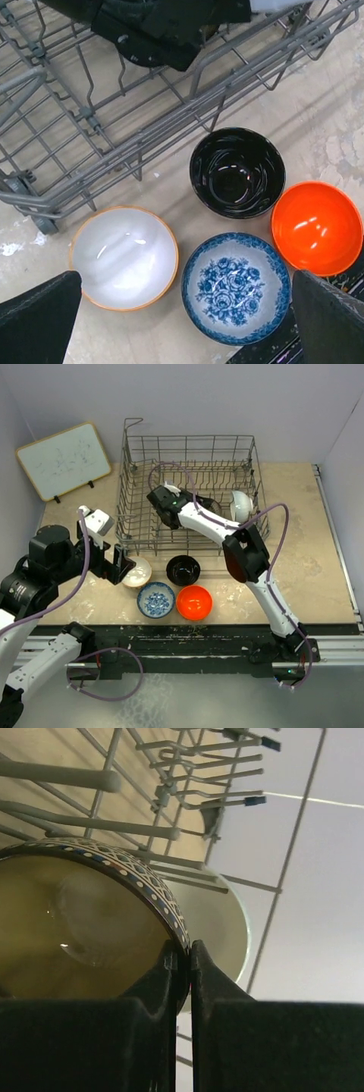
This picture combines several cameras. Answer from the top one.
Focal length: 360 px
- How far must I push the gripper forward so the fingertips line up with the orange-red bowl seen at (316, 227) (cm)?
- About 20.8 centimetres, forward only.
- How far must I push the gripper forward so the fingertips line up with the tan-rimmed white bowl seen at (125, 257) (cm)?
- About 16.3 centimetres, forward only.
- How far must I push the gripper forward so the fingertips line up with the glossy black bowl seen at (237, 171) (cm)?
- About 26.8 centimetres, forward only.
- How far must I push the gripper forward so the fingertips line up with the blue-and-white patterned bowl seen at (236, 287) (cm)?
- About 14.5 centimetres, forward only.
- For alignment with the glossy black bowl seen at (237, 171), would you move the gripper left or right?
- Confirmed: right.
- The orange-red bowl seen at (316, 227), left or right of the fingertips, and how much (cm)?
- Estimate: 14.8 centimetres right.
